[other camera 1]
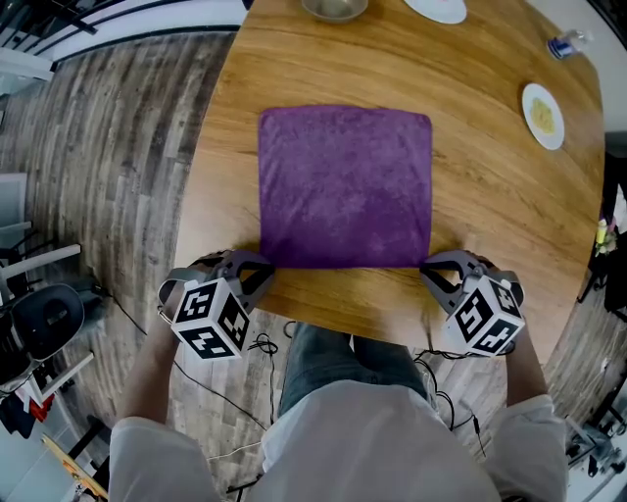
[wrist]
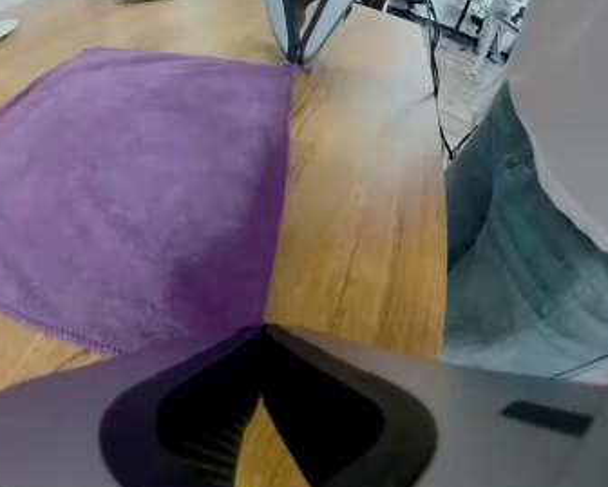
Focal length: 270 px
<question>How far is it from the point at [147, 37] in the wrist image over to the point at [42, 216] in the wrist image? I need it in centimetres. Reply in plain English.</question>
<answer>The distance separating the point at [147, 37] in the wrist image and the point at [42, 216] in the wrist image is roughly 29.7 centimetres.</answer>
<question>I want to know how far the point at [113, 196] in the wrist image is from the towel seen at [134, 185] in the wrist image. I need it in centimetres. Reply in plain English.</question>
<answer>The straight-line distance between the point at [113, 196] in the wrist image and the towel seen at [134, 185] in the wrist image is 1.5 centimetres.</answer>
